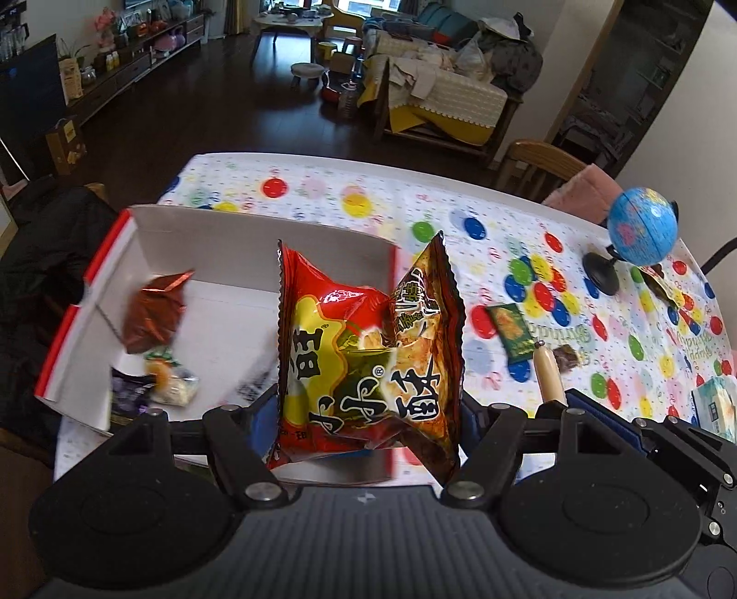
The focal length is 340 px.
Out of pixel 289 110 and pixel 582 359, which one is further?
pixel 289 110

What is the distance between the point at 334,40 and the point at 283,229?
4.34m

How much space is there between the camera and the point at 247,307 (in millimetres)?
366

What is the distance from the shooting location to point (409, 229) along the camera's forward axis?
490 millimetres

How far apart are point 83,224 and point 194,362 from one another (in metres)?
0.34

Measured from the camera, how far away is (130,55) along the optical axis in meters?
1.68

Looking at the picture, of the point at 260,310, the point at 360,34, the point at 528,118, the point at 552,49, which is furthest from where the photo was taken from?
the point at 360,34

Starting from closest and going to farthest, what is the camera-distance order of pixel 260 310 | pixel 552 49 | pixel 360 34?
pixel 260 310, pixel 552 49, pixel 360 34

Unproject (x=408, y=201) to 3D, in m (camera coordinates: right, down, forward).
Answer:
(0.069, -0.168, 0.526)

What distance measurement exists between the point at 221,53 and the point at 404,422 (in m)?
4.06

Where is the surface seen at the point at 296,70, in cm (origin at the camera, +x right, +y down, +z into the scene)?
(-53.8, -187.3, 222.2)

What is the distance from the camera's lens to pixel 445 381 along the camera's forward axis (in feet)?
0.38

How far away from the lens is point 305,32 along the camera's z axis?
2.42 m

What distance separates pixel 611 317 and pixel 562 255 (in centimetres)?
14.4

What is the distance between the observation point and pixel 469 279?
460 mm

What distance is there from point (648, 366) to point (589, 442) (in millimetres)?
576

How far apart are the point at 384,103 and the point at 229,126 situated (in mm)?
976

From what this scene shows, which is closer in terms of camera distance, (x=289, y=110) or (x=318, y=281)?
(x=318, y=281)

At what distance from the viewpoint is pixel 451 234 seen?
19.87 inches

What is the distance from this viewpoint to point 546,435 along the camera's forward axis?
0.09 m

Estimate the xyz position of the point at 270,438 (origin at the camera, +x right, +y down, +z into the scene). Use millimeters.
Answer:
(-33, 45, 110)

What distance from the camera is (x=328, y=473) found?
10.87 inches

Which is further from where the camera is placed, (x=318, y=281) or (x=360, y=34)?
(x=360, y=34)
